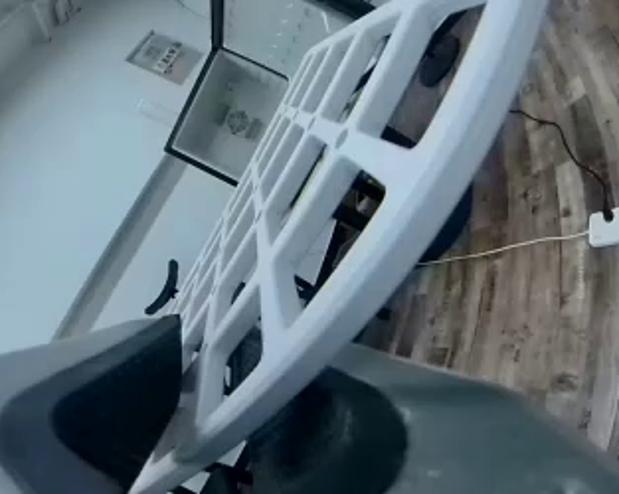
camera-nearest of the spot at (291,0) and the spot at (28,14) - The spot at (291,0).
depth to the spot at (8,273) - 1.26 m.
the spot at (8,273)–the spot at (291,0) distance - 2.09 m.
lens-to-spot at (80,44) distance - 1.52 m.
depth at the spot at (182,236) - 1.85 m.
3D distance between the spot at (80,44) and the spot at (129,95) - 0.73 m.
